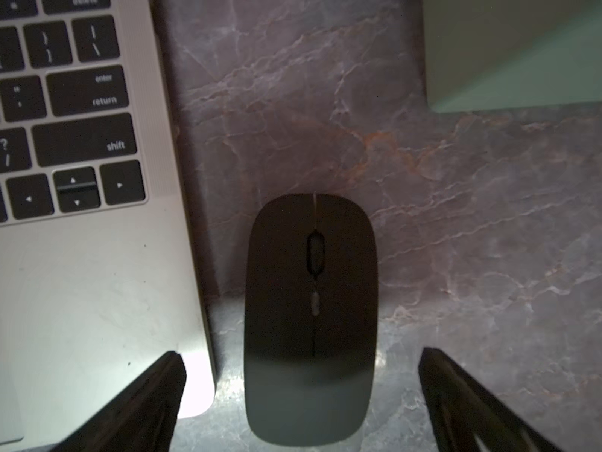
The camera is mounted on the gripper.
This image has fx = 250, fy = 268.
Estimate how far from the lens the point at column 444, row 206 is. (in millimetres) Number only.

129

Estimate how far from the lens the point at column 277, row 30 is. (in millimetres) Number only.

116

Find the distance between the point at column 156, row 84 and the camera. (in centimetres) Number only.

10.6

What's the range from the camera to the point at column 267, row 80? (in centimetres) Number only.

11.8

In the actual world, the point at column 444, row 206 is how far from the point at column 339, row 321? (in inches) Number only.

3.0

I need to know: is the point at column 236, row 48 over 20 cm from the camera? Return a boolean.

false

